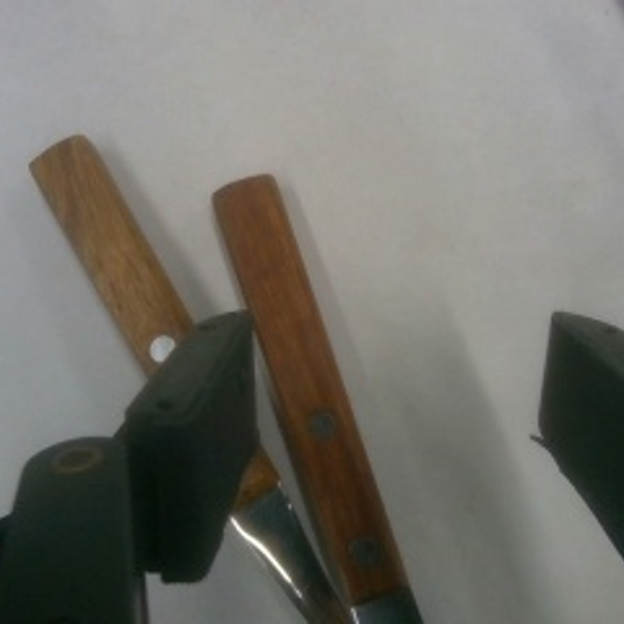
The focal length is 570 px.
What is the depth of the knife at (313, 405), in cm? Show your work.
Actual span ~ 1.5 cm
Opposite edges: (279, 417), (346, 395)
Span in pixels = sqrt((346 - 279)**2 + (417 - 395)**2) = 71 px
Distance from the camera = focal length * actual span / span in pixels = 570 * 1.5 / 71 = 12.0 cm
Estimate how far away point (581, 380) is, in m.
0.088
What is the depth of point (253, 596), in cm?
12.9
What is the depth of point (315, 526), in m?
0.123
